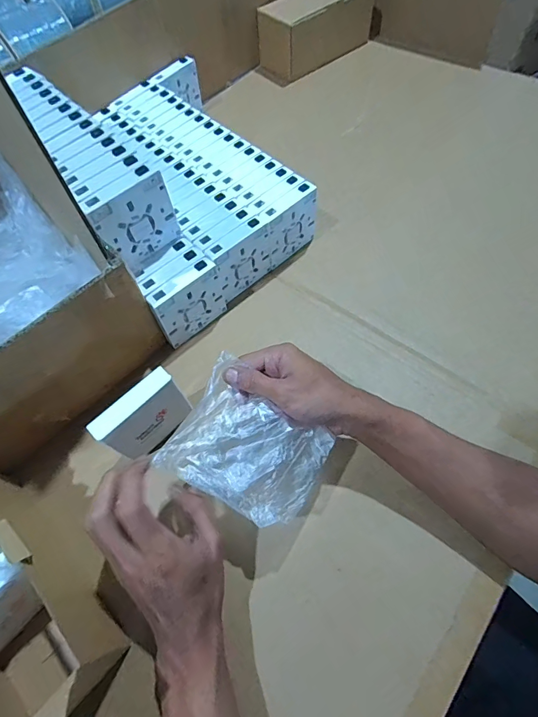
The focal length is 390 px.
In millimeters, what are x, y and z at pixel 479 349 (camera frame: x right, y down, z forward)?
(253, -11, 470)

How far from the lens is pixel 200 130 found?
0.558m

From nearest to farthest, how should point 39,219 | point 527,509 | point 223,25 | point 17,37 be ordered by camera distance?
point 527,509
point 39,219
point 223,25
point 17,37

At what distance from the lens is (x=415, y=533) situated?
374 millimetres

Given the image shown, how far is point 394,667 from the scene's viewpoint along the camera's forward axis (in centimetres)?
32.5

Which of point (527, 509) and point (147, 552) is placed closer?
point (147, 552)

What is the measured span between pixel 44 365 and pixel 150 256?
163 mm

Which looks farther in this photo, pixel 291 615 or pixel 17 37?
pixel 17 37

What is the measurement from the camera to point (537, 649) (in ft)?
1.202

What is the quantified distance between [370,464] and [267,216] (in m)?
0.310

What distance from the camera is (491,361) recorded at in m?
0.463

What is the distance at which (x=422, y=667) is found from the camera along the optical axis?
0.322 metres

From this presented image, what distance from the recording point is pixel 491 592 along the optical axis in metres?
0.346

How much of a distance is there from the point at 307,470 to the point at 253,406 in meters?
0.075

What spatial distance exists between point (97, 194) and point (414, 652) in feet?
1.639

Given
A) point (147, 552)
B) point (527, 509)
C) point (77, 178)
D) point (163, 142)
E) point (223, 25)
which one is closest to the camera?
point (147, 552)

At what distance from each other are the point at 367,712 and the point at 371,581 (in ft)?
0.306

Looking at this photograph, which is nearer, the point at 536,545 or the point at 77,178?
the point at 536,545

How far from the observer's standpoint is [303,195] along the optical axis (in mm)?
491

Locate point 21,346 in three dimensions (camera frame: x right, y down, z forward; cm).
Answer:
(-22.7, -1.1, 35.7)

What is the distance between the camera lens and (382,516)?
1.261 ft

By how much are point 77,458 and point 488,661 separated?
459 mm

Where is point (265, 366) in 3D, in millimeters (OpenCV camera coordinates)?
(-4, 8, 374)
